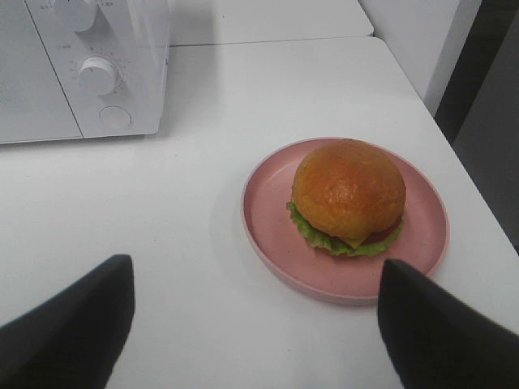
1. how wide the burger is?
About 3.7 inches, judging by the image.
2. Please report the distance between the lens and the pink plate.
Estimated at 15.9 inches.
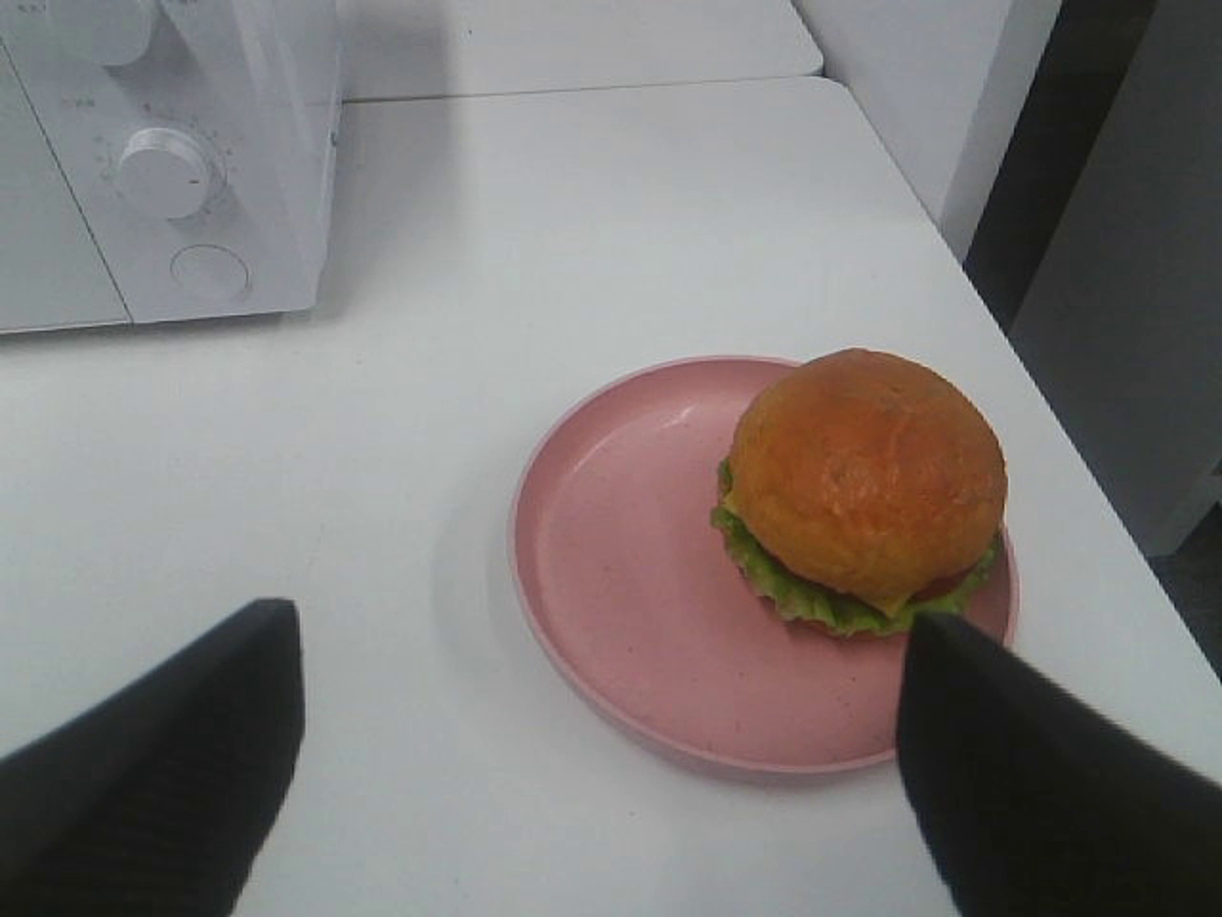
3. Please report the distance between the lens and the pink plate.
Estimated at 15.1 inches.
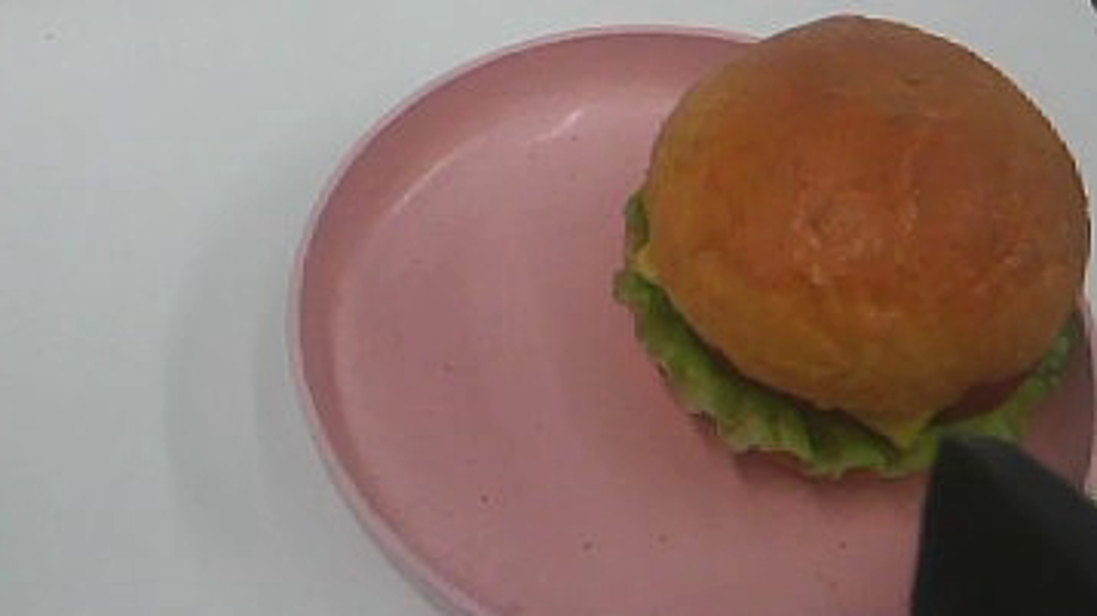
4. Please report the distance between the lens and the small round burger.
Estimated at 12.4 inches.
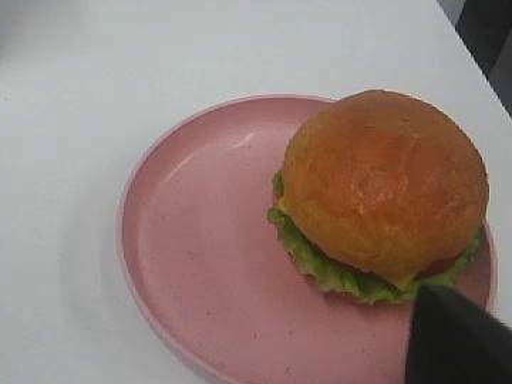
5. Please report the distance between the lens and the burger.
Estimated at 12.4 inches.
